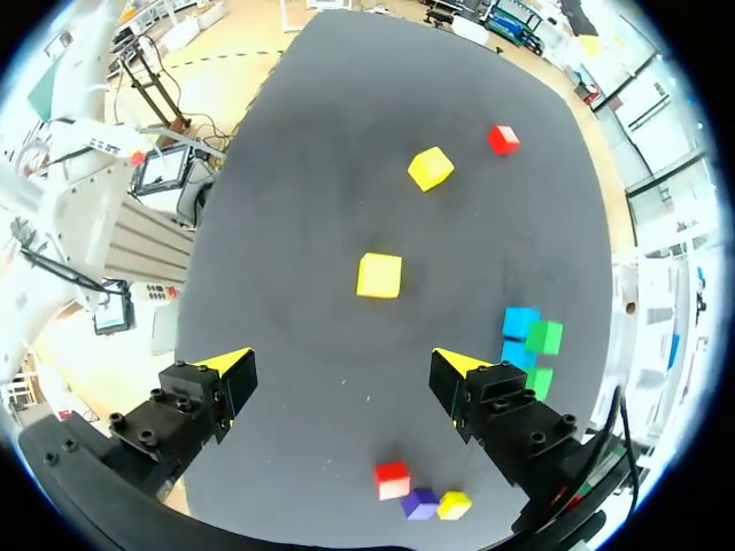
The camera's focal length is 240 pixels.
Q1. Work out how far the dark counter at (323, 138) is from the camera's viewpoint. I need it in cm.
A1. roughly 23.3 cm

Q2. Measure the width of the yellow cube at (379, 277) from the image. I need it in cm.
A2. roughly 3.3 cm

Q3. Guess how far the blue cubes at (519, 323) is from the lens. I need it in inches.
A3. roughly 7.9 in

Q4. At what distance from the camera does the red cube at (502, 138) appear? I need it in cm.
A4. roughly 23.6 cm

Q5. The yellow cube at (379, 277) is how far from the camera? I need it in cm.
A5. roughly 18.5 cm

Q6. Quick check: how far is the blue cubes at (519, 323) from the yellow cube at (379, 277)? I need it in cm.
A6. roughly 15.8 cm

